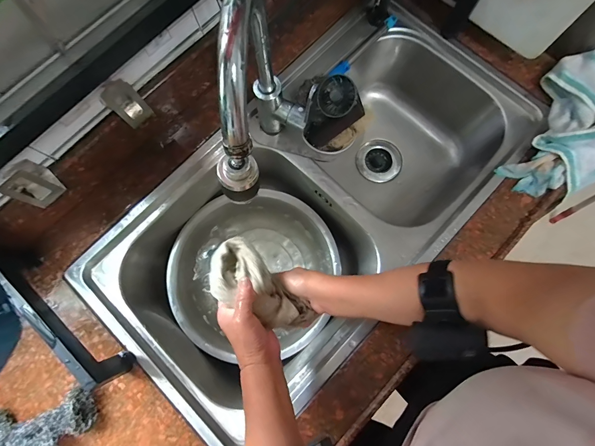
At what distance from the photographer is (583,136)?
18.53 inches

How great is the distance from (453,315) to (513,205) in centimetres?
31.2

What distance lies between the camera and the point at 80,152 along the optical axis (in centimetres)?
45.4

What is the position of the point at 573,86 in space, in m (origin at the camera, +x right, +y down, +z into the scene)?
(0.463, -0.228, 0.499)

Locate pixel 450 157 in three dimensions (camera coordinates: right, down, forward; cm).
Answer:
(35.5, -15.1, 69.2)

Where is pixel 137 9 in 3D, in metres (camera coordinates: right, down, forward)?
(-0.204, -0.274, 0.382)

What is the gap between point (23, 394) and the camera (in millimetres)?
460

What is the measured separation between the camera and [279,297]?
427 millimetres

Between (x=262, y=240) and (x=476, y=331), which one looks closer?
(x=476, y=331)

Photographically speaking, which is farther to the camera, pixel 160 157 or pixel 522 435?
pixel 160 157

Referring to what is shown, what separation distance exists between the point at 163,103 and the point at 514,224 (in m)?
0.629

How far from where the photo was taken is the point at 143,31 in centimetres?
40.5

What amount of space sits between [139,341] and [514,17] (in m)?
0.810

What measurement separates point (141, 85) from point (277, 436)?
20.56 inches

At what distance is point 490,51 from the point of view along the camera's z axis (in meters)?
0.557

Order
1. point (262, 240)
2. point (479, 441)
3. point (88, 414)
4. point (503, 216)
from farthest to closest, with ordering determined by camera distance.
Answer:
point (262, 240), point (503, 216), point (88, 414), point (479, 441)

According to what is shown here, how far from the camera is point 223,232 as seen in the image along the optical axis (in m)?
0.667

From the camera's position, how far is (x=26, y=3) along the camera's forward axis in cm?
28.2

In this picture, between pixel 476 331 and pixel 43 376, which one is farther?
pixel 43 376

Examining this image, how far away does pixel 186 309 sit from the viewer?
59.6cm

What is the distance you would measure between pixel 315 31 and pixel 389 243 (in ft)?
1.438

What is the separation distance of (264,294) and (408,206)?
461 millimetres

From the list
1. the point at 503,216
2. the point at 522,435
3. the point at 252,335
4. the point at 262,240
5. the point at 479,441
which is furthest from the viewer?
the point at 262,240
